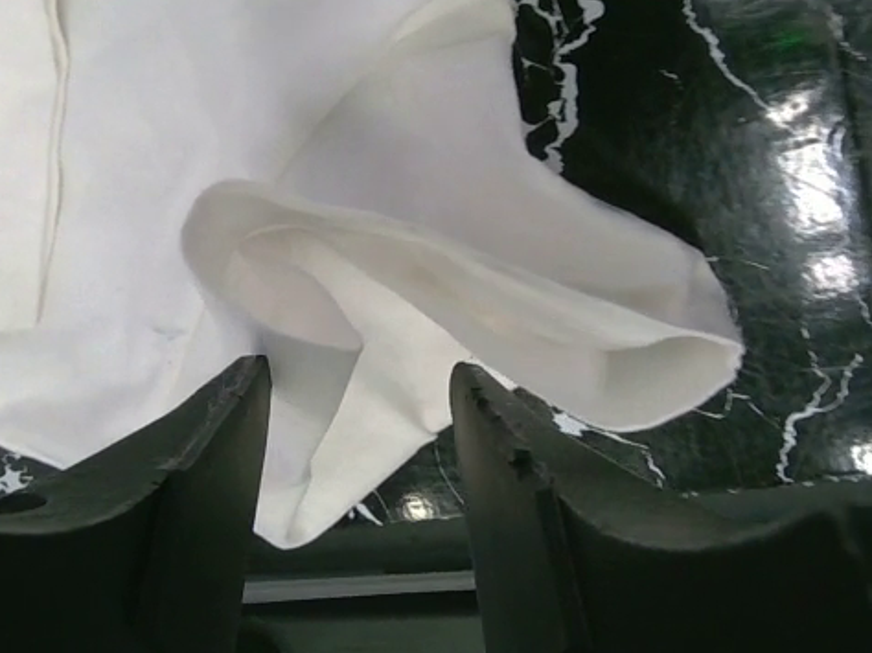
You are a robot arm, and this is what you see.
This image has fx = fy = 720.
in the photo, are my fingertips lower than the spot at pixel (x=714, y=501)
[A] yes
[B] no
B
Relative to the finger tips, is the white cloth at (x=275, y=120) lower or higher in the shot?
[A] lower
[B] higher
B
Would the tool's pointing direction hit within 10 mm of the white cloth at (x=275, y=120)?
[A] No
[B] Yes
A
